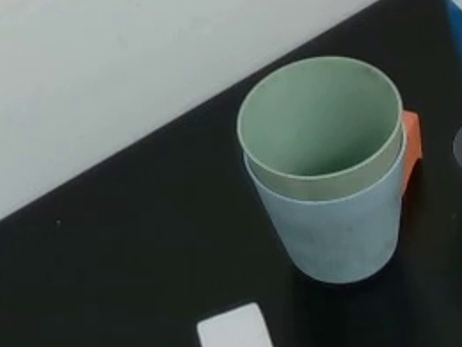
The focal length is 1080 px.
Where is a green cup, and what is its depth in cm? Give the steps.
Position in the image: (322, 120)
Endpoints: (238, 129), (400, 129)
Size in pixels = 400 - 238 = 162 px
Physical size ≈ 7.9 cm
Distance = focal length · physical size / size in pixels = 1080 · 7.9 / 162 = 52.7 cm
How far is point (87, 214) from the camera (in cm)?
67.6
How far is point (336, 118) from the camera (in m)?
0.568
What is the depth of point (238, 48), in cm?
70.8
